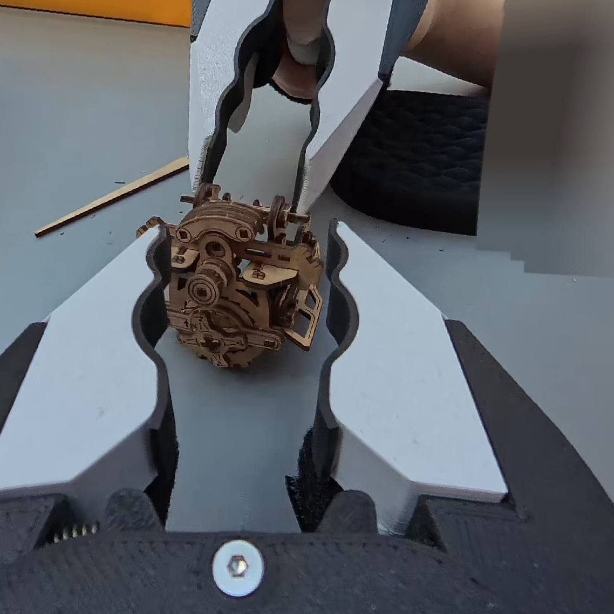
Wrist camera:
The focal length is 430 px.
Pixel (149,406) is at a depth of 7.3 cm.
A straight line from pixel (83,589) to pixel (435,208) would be 24.1 cm long.
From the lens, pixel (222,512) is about 16.4 cm away.
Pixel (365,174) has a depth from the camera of 25.4 cm.
